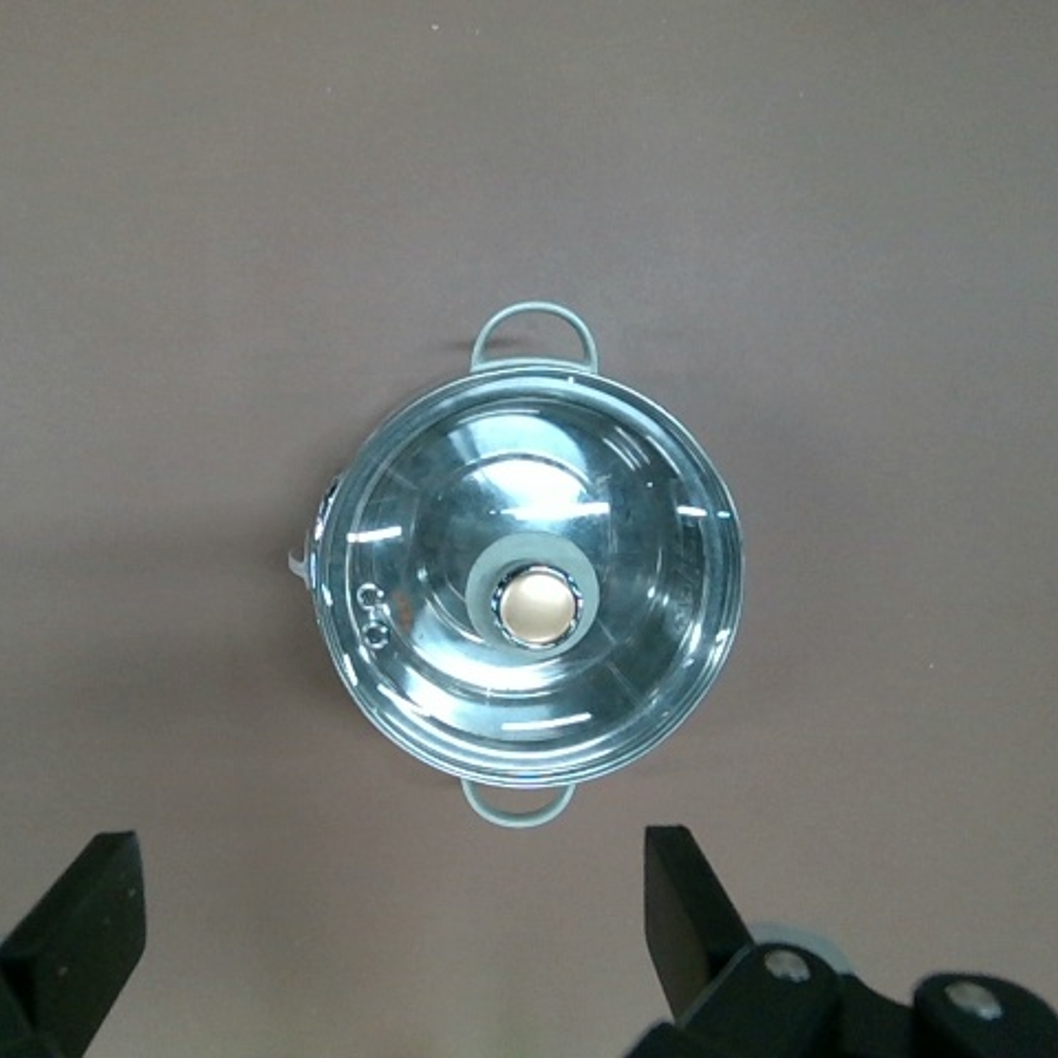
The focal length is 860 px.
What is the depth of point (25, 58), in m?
0.563
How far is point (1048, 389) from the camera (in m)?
0.592
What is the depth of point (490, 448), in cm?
56.2
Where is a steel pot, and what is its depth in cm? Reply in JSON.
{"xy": [521, 560], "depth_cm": 43.8}
